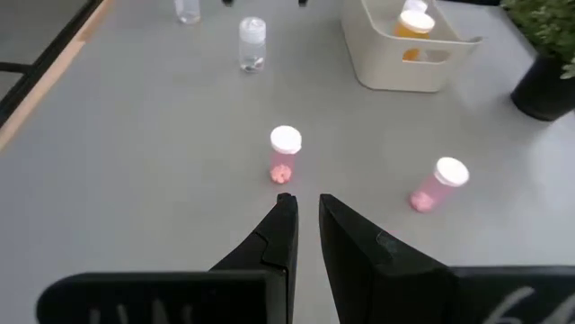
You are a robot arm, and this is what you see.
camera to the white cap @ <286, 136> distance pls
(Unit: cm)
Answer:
24.9
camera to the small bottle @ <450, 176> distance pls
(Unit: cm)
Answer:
24.0
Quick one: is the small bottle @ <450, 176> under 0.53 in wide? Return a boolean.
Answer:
false
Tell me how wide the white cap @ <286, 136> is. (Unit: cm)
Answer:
2.6
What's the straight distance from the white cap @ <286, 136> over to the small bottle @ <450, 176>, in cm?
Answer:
14.1
